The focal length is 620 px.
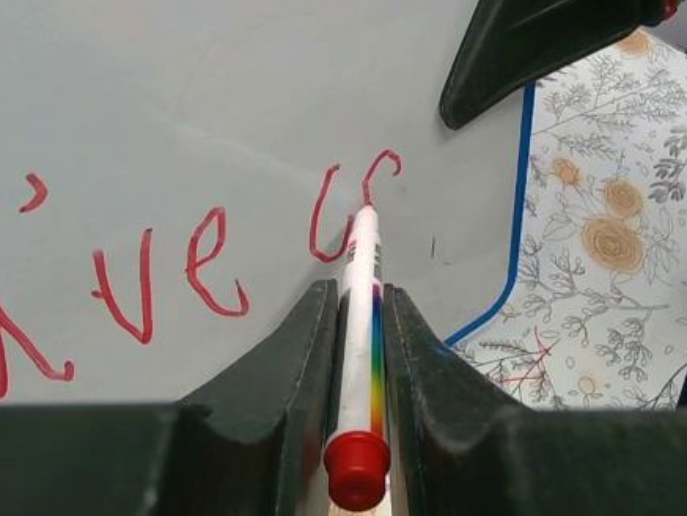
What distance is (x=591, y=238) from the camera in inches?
14.23

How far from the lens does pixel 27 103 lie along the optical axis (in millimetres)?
135

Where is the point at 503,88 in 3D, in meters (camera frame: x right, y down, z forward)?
(0.056, -0.059, 0.210)

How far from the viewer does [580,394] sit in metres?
0.307

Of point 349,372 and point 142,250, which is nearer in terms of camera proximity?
point 349,372

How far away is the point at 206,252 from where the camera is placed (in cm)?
18.4

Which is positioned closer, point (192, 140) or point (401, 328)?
point (401, 328)

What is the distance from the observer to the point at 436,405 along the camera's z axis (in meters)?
0.077

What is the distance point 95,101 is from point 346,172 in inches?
3.28

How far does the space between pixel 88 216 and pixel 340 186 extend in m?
0.079

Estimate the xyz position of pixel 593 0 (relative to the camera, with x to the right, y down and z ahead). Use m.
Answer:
(0.085, -0.088, 0.202)

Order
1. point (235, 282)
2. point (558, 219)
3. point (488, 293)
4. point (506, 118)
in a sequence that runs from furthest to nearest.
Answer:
point (558, 219), point (488, 293), point (506, 118), point (235, 282)

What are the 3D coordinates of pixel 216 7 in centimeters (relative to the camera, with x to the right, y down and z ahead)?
(-3.1, -6.1, 14.8)

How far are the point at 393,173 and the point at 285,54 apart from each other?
0.213 ft

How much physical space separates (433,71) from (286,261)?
8.0 centimetres

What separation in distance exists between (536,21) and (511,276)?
0.448 feet

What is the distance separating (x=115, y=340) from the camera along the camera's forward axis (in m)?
0.181

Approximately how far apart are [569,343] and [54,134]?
0.268m

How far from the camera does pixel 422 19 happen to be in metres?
0.187

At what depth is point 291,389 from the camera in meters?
0.084

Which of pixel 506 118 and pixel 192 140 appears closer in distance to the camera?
pixel 192 140

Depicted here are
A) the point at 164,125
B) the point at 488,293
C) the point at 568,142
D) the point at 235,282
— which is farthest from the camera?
the point at 568,142

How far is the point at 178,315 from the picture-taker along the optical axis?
190 millimetres
